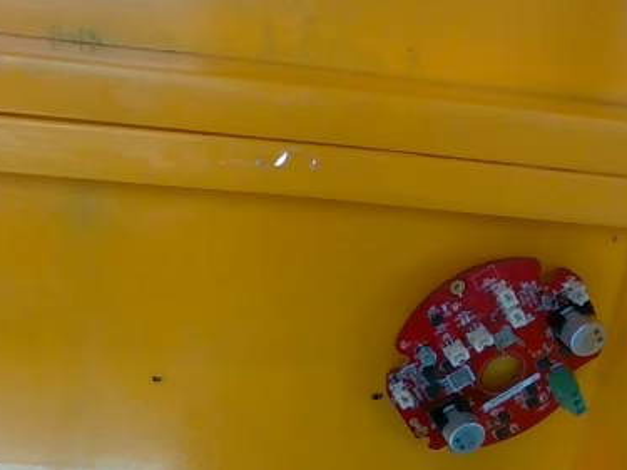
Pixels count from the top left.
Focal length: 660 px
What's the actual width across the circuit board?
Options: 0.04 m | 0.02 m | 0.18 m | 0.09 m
0.09 m
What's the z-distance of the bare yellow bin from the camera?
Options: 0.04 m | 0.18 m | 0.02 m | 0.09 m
0.18 m
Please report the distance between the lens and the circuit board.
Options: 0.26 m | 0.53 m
0.26 m
